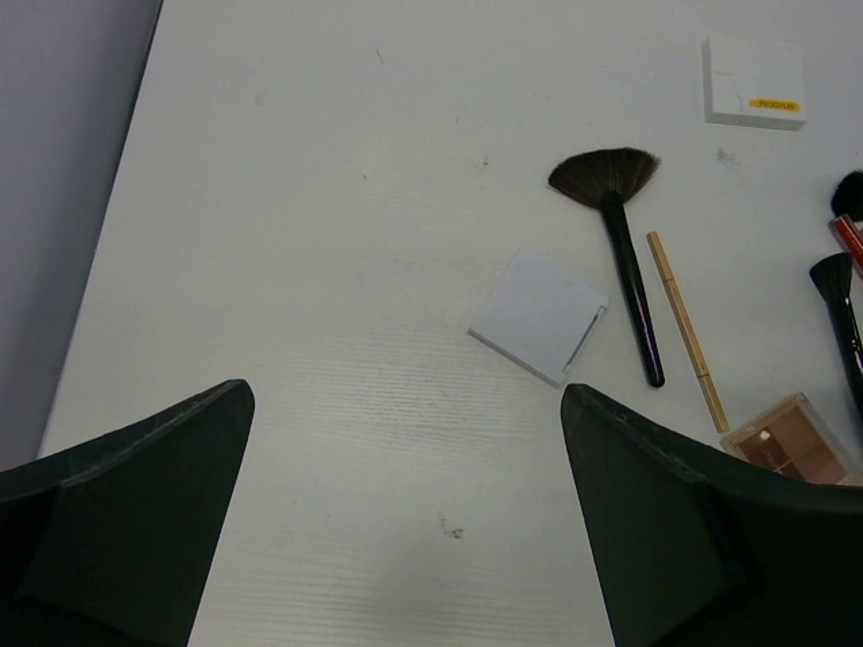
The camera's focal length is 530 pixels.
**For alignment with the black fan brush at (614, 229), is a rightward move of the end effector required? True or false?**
True

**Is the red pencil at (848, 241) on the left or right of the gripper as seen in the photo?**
Right.

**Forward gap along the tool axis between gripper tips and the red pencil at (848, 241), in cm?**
The red pencil at (848, 241): 22.0 centimeters.

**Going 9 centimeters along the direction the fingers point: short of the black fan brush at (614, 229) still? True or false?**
True

